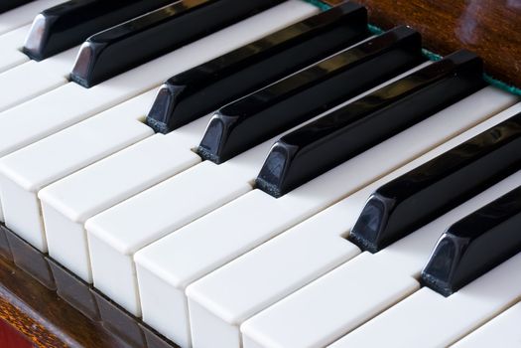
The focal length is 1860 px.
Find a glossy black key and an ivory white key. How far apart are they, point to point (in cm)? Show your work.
Glossy black key: pixel (367, 122), depth ≈ 62.6 cm
Ivory white key: pixel (164, 223), depth ≈ 59.2 cm
Gap in the image plane ≈ 7.5 cm
Depth gap = 62.6 - 59.2 = 3.4 cm
Distance = sqrt(gap in the image plane^2 + depth gap^2) = sqrt(7.5^2 + 3.4^2) = 8.2 cm
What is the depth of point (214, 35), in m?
0.70
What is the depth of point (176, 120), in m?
0.65
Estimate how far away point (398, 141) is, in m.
0.63
